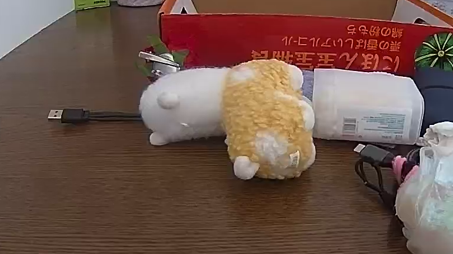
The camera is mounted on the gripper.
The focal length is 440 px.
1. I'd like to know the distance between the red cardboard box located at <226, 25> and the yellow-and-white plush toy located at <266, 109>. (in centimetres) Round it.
17 cm.
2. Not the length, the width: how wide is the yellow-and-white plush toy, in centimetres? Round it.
6 cm.
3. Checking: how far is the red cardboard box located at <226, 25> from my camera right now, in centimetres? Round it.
40 cm.
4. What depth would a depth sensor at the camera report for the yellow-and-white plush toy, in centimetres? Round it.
27 cm.
